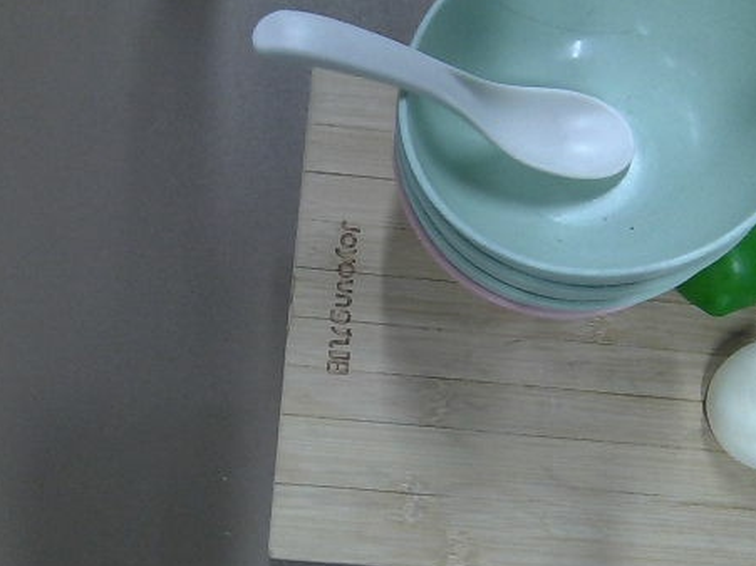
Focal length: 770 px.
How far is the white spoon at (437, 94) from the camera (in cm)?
29.2
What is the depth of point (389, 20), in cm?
38.0
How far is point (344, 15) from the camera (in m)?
0.379
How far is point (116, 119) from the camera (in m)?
0.369
